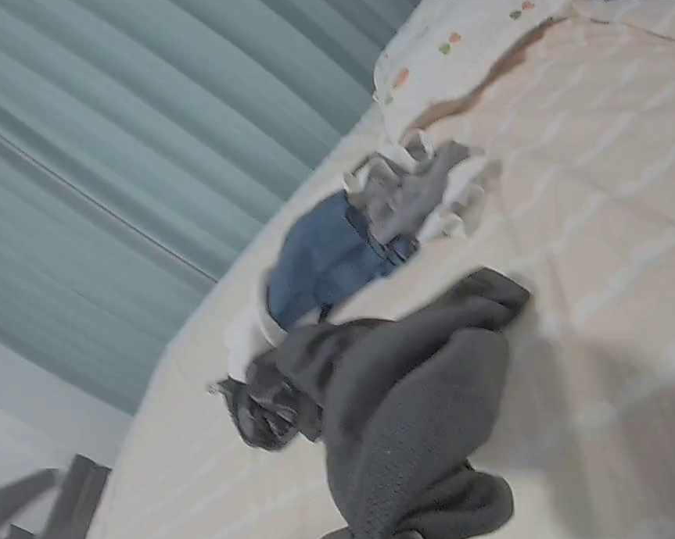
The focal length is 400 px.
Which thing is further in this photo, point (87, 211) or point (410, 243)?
point (87, 211)

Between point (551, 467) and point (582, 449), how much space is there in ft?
0.072

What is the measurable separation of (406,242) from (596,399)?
31.6 cm

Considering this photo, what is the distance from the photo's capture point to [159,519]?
0.696m

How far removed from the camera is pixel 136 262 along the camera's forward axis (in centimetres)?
207.9

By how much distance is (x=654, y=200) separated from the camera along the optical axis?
0.253 m

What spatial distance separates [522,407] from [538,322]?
0.069 m

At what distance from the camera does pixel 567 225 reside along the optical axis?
31.5 centimetres

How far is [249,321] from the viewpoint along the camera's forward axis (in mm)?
559

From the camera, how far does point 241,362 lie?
22.41 inches

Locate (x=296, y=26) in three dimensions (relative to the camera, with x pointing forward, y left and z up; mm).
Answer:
(1454, 160, 933)

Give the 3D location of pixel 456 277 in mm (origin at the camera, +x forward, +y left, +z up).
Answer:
(400, -120, -7)

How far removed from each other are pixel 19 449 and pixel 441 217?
10.705 feet

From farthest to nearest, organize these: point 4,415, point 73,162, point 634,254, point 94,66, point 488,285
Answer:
point 4,415, point 73,162, point 94,66, point 488,285, point 634,254

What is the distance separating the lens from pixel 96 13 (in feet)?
4.554

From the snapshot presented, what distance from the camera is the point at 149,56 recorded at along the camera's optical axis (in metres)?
1.501

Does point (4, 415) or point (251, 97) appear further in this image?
point (4, 415)

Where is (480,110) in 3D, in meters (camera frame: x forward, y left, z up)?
(0.581, -0.213, 0.245)

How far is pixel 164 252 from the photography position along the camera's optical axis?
6.698 ft

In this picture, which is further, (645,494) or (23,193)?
(23,193)

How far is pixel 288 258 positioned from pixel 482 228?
0.823ft

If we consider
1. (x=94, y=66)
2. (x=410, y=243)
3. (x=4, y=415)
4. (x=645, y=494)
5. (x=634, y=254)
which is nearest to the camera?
(x=645, y=494)
